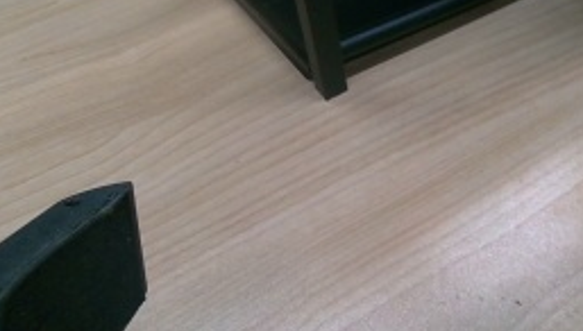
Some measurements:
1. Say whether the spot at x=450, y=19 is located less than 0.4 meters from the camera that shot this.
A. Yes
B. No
A. Yes
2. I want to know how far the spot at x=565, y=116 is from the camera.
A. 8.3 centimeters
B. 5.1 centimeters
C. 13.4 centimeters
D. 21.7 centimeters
C. 13.4 centimeters
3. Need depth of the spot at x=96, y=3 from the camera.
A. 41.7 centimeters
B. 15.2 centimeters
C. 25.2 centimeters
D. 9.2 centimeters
C. 25.2 centimeters
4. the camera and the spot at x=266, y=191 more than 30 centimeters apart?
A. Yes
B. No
B. No
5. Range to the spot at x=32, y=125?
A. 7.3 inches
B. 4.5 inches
A. 7.3 inches
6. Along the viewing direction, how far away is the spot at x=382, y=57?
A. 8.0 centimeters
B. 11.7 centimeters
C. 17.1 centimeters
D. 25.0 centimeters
C. 17.1 centimeters
